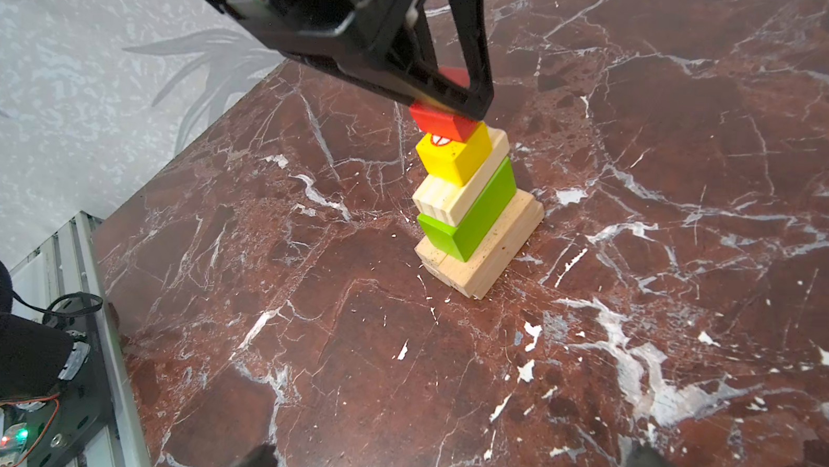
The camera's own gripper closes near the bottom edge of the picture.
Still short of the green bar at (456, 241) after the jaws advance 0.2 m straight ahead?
No
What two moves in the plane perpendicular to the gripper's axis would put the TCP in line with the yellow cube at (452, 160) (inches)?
Right 0.2 in / up 1.9 in
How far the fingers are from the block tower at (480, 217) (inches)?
5.7 in
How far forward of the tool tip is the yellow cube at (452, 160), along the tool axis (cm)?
12.2 cm
